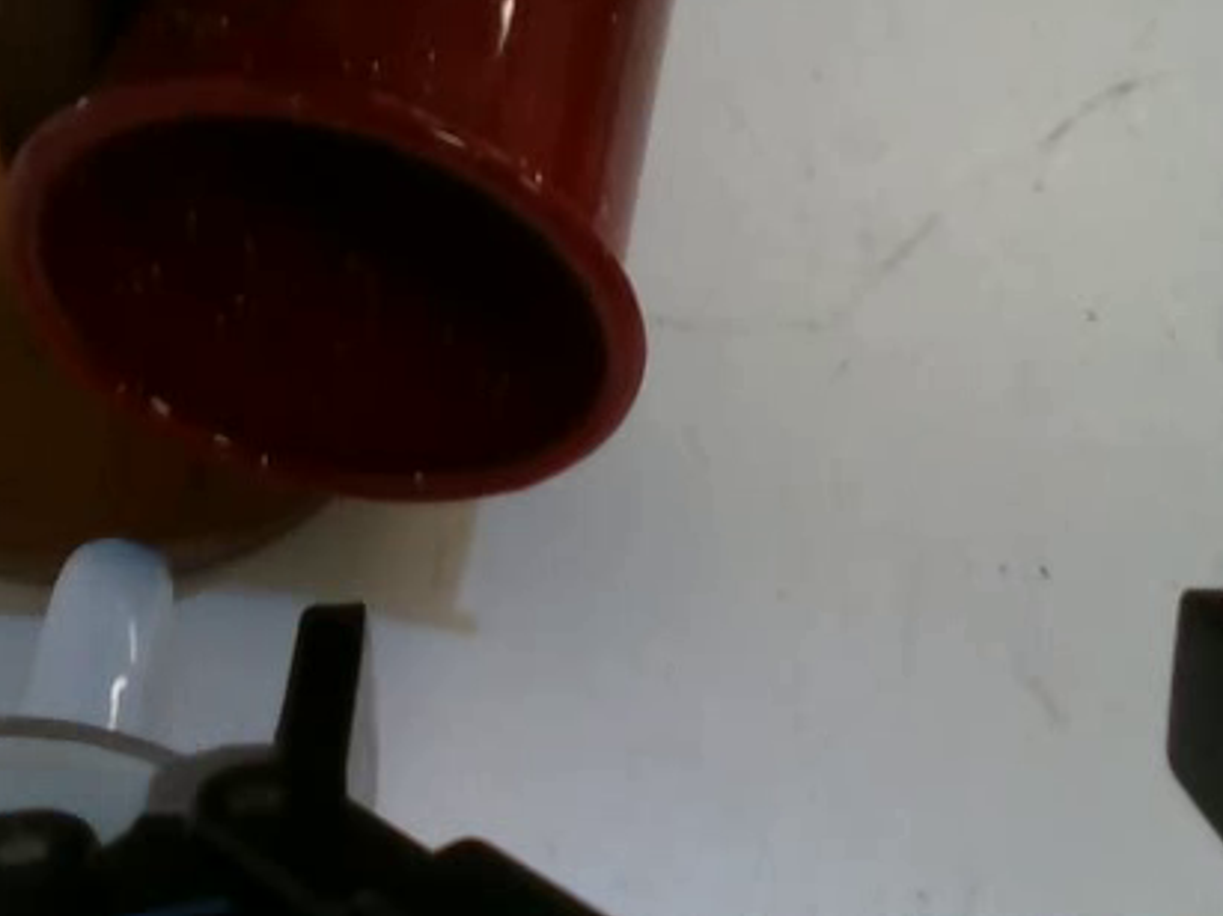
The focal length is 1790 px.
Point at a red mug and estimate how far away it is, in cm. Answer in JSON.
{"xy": [319, 236], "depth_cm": 32.4}
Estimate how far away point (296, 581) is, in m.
0.34
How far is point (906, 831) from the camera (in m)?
0.33
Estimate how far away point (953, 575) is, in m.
0.35
